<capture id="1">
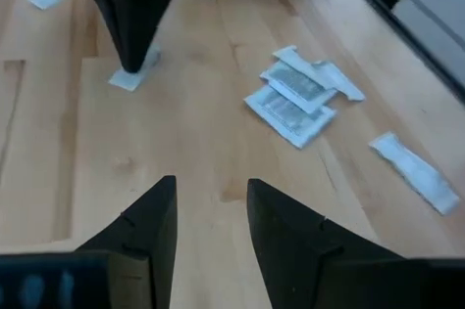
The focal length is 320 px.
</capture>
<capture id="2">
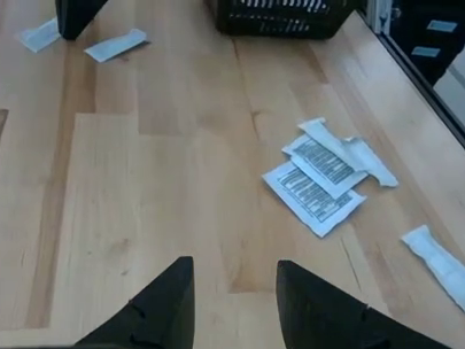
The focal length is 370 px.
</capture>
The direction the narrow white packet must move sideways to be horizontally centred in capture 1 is left.
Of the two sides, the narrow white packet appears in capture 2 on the right.
